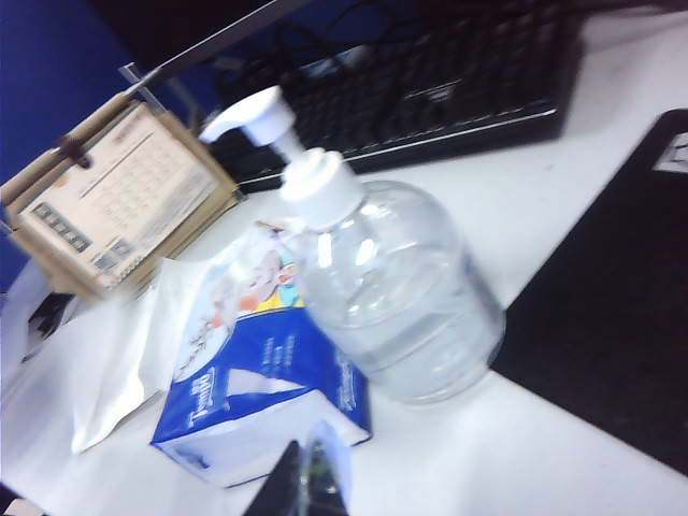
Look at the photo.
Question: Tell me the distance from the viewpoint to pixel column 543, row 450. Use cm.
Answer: 20.6 centimetres

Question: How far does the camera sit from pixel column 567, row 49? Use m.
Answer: 0.343 metres

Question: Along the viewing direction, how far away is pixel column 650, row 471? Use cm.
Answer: 18.2 centimetres

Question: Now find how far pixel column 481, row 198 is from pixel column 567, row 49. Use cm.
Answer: 12.1 centimetres

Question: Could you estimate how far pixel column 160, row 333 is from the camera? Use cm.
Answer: 43.8 centimetres

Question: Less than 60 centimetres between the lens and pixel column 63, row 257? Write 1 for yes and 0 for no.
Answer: 1

